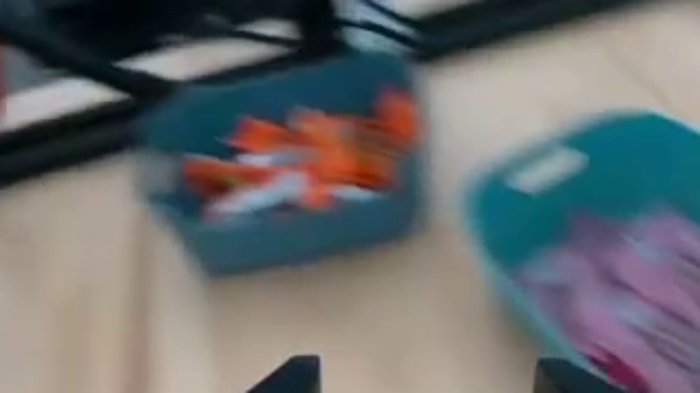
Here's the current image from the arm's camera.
**Question:** What depth does the camera see the spot at pixel [444, 131] at (mm)?
**Answer:** 603mm

**Question:** Say whether the spot at pixel [374, 270] sits closer to the lens than the spot at pixel [206, 115] does. Answer yes or no.
**Answer:** yes

**Question:** What is the distance between the spot at pixel [206, 115] and the spot at pixel [407, 307], measured point to point (mm)?
**Answer:** 236mm

**Question:** What's the 3D distance the spot at pixel [606, 18] to the spot at pixel [444, 131] (mm)?
**Answer:** 219mm

